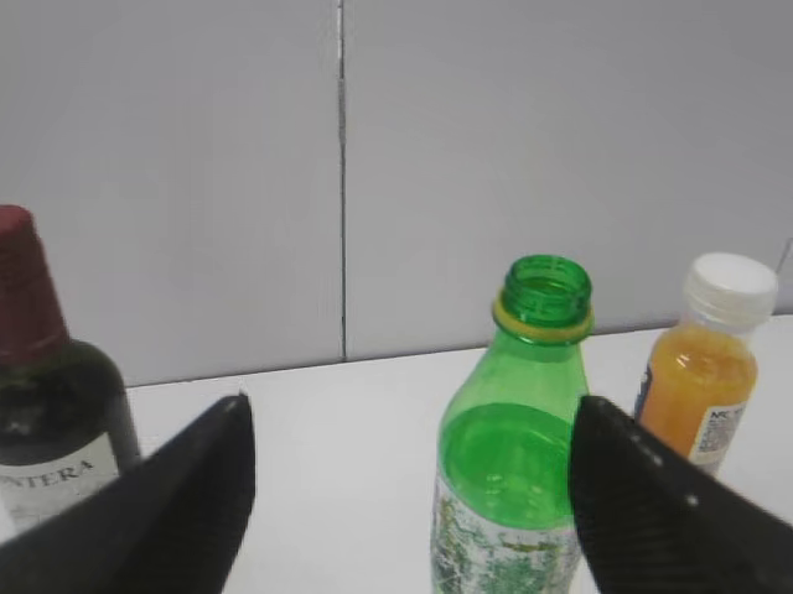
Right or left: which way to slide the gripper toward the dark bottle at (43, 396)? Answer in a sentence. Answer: The side of the gripper that the dark bottle at (43, 396) is on is the left.
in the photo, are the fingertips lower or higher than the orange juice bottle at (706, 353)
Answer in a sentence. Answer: The fingertips are lower in the photo.
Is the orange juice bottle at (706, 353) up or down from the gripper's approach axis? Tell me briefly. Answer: It's down in the gripper's frame.
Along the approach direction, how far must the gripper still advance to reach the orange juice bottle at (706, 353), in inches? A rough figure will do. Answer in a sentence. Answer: Measured along the approach axis, the fingertips are short of the orange juice bottle at (706, 353) by 7 in.
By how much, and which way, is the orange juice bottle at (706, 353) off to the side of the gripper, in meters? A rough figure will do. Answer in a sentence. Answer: The off-center distance of the orange juice bottle at (706, 353) from the gripper centerline is 0.16 m to the right.
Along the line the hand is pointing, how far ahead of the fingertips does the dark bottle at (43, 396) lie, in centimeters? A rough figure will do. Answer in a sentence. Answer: The dark bottle at (43, 396) lies ahead of the gripper tips, along the gripper axis, by 13 cm.
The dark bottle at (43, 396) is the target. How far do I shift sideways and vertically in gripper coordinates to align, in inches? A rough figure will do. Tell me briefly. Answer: Move 6 in to the left and 3 in down.
